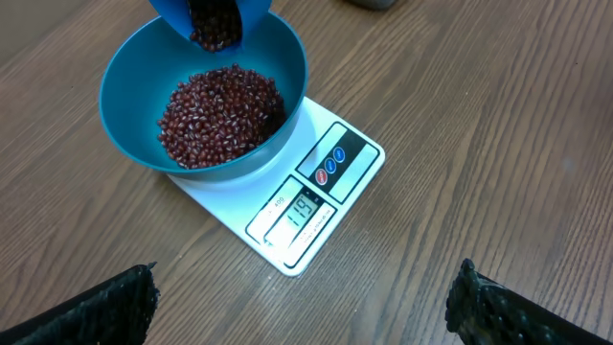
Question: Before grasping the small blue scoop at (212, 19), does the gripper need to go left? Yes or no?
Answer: Yes

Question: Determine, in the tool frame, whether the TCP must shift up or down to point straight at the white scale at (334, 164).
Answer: down

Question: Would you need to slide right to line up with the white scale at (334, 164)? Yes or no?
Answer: Yes

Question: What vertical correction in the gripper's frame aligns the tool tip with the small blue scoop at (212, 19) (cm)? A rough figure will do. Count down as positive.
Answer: -7

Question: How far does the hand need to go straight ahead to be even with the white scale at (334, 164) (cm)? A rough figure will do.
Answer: 20

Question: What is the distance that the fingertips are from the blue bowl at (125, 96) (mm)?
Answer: 252

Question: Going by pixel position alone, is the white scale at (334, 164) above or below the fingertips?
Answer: Above

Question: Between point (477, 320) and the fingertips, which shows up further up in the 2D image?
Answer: The fingertips

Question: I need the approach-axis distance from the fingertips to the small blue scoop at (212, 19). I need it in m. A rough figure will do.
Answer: 0.16

